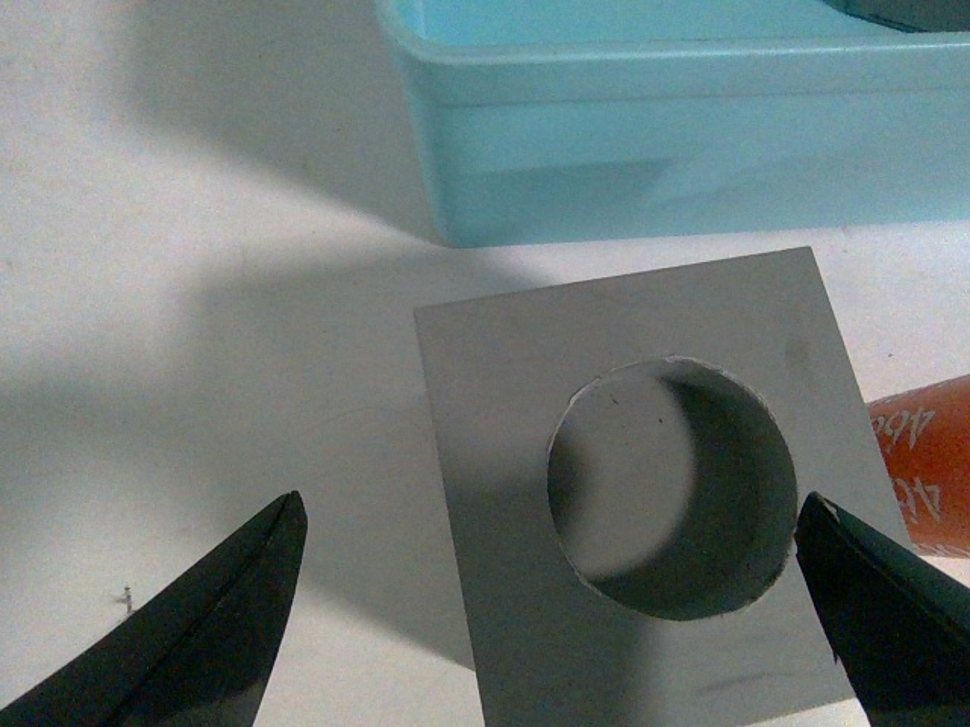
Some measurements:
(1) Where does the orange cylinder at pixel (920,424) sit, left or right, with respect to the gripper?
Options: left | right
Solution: right
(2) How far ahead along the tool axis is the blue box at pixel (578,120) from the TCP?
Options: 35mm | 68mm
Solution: 68mm
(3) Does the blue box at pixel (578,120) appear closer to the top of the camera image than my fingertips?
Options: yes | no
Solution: yes
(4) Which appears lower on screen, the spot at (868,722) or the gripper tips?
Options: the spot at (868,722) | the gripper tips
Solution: the spot at (868,722)
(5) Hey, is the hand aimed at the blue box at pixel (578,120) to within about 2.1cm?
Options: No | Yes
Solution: No
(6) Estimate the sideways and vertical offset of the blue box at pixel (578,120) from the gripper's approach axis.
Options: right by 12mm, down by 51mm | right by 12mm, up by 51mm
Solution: right by 12mm, up by 51mm
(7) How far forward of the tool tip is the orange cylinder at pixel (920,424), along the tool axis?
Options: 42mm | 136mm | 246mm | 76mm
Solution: 42mm
